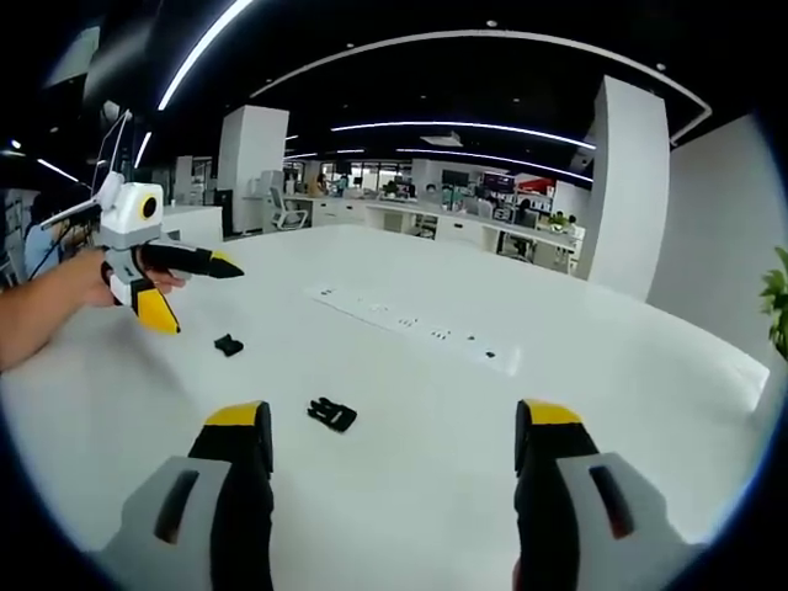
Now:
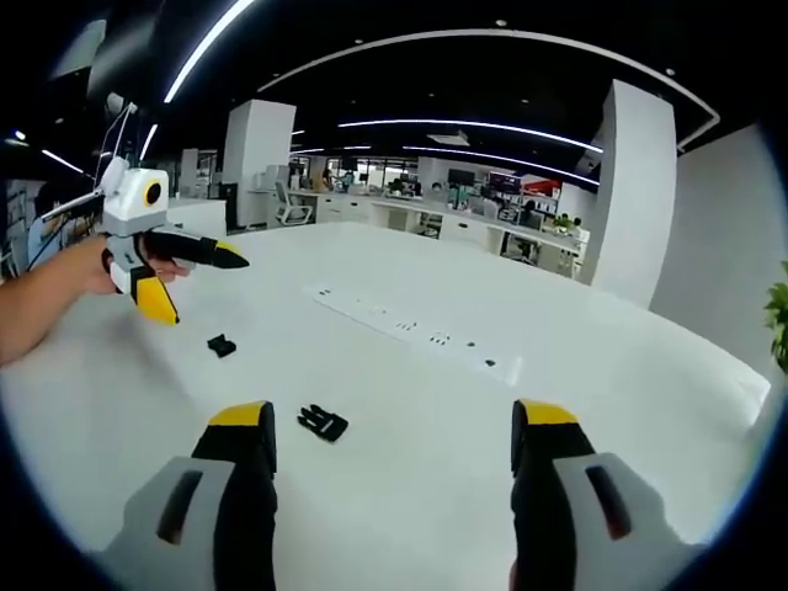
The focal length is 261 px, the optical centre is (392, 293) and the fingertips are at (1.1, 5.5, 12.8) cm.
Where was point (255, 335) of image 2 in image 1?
[260, 336]
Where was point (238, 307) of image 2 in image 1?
[240, 309]
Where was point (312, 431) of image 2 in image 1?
[322, 422]
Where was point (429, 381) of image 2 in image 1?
[431, 373]
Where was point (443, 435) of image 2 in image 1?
[447, 424]
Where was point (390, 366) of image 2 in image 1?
[394, 360]
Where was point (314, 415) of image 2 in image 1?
[323, 407]
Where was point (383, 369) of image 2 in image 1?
[386, 363]
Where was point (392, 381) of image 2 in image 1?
[395, 374]
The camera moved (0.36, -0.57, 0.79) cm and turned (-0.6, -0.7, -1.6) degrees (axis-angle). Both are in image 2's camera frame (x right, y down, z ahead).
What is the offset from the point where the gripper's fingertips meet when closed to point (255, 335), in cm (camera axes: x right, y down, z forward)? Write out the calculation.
Match in image 1: (260, 336)
Lens distortion: too large to triangulate
Estimated depth ≈ 23.1 cm
Right of the camera ≈ -13.6 cm
Down from the camera ≈ 4.2 cm
From the fingertips = (right, down, depth) - fingertips = (-13.6, 4.2, 23.1) - (1.1, 5.5, 12.8) = (-14.7, -1.3, 10.3) cm
Between the fingers? no
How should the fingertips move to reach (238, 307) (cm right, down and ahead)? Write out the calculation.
Match in image 1: (240, 309)
Lens distortion: too large to triangulate
Estimated depth ≈ 27.6 cm
Right of the camera ≈ -18.7 cm
Down from the camera ≈ 1.6 cm
From the fingertips = (right, down, depth) - fingertips = (-18.7, 1.6, 27.6) - (1.1, 5.5, 12.8) = (-19.8, -3.9, 14.8) cm
Between the fingers? no
